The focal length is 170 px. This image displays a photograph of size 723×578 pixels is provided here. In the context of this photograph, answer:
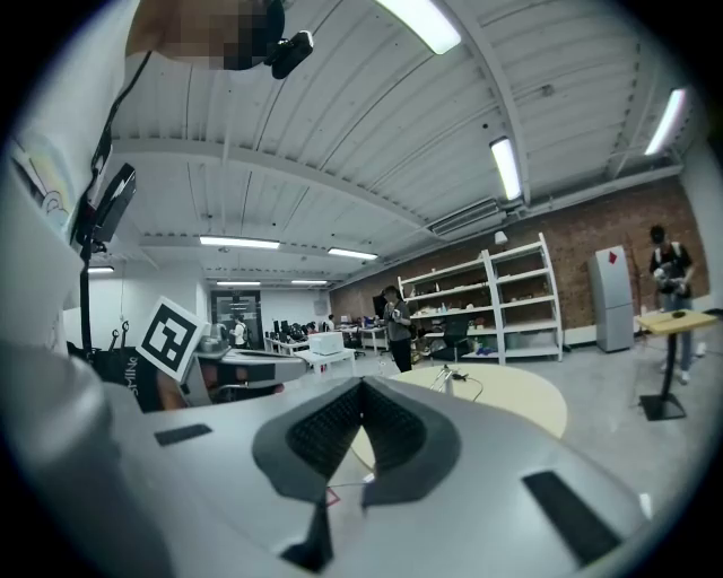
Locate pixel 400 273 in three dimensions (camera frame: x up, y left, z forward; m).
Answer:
(0.497, -1.029, 4.710)

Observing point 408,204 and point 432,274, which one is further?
point 432,274

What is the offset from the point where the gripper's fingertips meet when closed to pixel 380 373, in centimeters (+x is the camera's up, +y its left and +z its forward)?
(-158.0, -33.3, 310.5)

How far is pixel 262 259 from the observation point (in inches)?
152.08

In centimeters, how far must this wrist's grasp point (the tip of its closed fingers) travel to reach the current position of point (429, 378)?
108.8

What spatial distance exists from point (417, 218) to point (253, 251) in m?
3.490

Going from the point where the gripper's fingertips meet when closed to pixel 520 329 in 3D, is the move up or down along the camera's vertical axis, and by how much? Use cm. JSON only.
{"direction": "down", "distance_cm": 56.0}

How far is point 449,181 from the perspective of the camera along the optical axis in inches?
79.75

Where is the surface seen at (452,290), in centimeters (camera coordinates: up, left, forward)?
(1.5, -169.4, 305.1)

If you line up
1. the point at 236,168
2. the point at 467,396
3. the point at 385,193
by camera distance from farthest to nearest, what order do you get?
1. the point at 385,193
2. the point at 236,168
3. the point at 467,396

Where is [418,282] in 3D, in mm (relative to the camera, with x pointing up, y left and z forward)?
(212, -1340, 4066)

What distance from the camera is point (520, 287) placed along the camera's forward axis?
2550 mm

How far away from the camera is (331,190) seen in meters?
1.821

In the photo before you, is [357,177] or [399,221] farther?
[399,221]

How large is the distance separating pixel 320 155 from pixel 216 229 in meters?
2.211

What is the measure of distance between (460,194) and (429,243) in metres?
1.709

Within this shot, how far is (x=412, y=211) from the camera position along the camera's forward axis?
9.209 feet

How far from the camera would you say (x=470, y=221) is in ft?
8.658

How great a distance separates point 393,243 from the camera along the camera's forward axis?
386.8 centimetres

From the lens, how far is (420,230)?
11.024 feet

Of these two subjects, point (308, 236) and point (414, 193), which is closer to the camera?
point (414, 193)

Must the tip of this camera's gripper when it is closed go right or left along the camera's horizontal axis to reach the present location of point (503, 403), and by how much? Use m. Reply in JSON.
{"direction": "right", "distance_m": 0.584}

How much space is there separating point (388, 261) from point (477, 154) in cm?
363.6

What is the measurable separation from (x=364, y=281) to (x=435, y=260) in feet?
8.600

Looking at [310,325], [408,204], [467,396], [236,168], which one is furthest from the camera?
[310,325]

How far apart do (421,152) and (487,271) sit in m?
2.118

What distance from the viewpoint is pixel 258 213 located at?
2.226 metres
